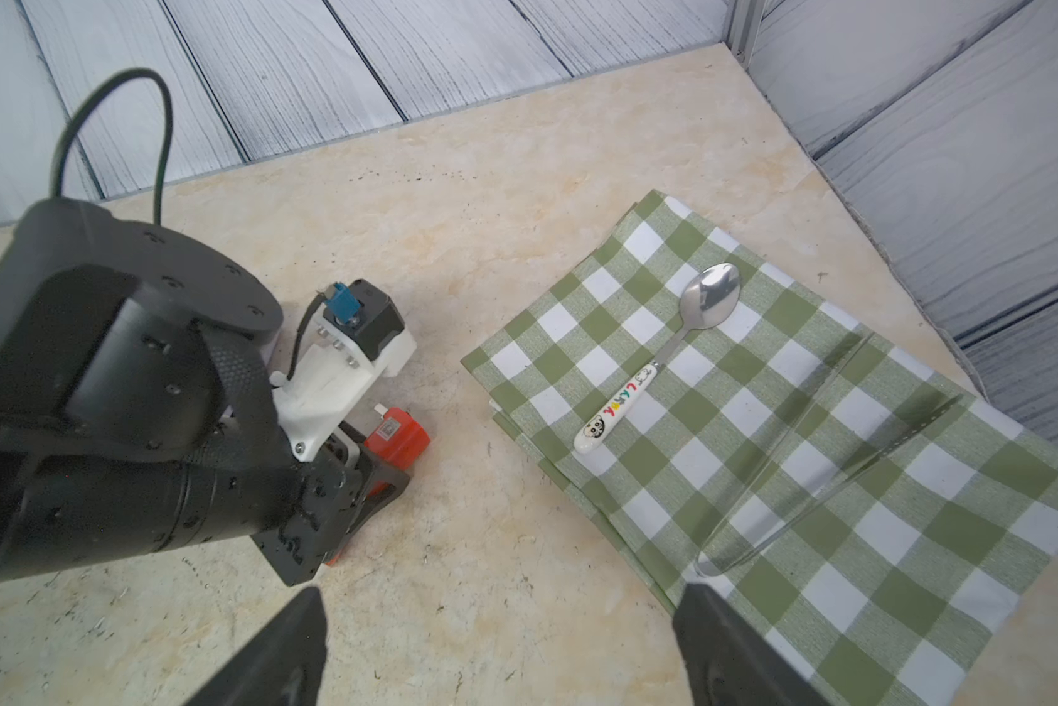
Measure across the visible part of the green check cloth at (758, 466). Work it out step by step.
Real size ≈ 21.8 cm
Endpoints: (667, 608), (854, 319)
Size in pixels = √((854 - 667)² + (608 - 319)²) = 344 px
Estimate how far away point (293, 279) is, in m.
0.436
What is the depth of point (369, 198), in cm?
47.2
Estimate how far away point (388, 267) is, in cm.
41.9
